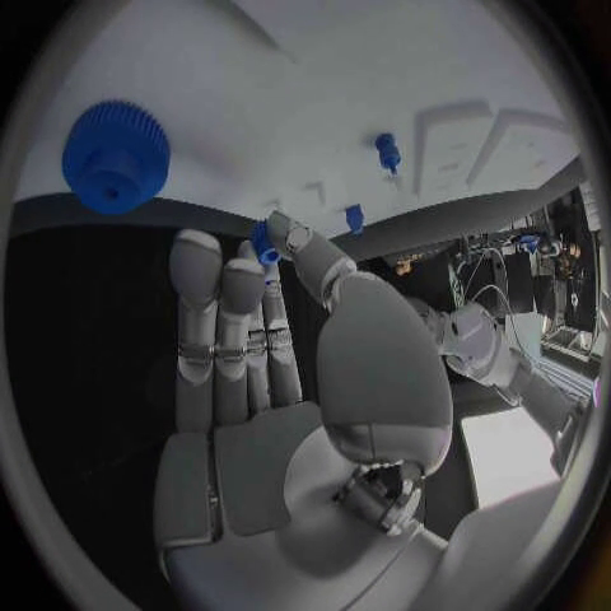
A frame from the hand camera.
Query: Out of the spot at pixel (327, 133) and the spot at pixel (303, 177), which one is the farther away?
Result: the spot at pixel (303, 177)
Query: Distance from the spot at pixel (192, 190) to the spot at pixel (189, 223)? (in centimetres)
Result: 5.9 centimeters
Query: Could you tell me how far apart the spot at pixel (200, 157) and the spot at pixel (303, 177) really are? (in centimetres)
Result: 7.7 centimeters
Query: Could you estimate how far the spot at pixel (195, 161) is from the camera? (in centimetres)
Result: 7.8 centimeters
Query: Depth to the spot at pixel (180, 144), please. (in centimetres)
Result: 6.3 centimeters
